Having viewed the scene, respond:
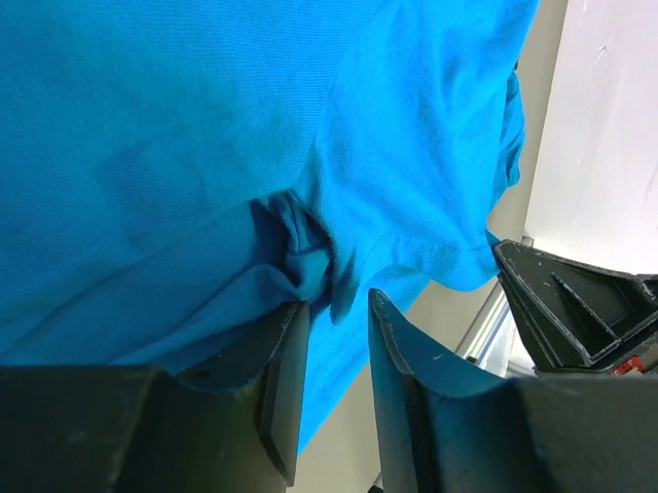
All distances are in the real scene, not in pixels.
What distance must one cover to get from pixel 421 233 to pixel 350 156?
6.4 cm

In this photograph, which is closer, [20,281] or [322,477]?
[20,281]

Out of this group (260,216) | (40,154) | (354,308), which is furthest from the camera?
(354,308)

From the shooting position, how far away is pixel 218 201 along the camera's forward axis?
0.321 feet

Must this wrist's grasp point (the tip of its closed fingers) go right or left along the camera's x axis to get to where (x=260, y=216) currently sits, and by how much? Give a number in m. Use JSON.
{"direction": "left", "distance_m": 0.023}

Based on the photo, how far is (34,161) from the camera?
2.75 inches

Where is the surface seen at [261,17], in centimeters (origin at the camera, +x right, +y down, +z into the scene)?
(-1.6, -5.1, 8.8)

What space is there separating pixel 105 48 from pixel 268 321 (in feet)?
0.231

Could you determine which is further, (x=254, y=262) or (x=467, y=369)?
(x=254, y=262)

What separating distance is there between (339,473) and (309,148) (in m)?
0.211

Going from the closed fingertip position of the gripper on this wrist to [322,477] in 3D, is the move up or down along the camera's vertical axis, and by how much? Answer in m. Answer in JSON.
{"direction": "down", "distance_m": 0.111}

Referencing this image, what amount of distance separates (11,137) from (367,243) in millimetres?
113

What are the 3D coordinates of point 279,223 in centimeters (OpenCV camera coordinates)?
(-1.7, -0.8, 12.7)

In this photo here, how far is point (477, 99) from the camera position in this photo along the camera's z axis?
187 mm

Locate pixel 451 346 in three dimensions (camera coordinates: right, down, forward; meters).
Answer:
(0.109, 0.093, 0.373)

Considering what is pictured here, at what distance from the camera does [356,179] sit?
14.1 centimetres

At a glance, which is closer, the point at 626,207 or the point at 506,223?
the point at 506,223

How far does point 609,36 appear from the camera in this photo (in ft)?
1.226

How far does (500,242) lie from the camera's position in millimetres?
246

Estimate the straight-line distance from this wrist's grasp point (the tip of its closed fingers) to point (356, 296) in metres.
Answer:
0.026

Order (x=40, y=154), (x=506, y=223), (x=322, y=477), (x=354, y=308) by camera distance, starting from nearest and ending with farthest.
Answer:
(x=40, y=154), (x=354, y=308), (x=322, y=477), (x=506, y=223)

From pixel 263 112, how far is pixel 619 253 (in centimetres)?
55.2

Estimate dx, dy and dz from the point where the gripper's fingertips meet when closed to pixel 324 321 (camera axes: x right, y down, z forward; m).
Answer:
(-0.005, 0.011, 0.010)

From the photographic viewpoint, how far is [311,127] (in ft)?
0.352

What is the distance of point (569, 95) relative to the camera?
0.419 metres

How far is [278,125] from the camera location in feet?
0.327

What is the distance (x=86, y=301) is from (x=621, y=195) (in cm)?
53.5
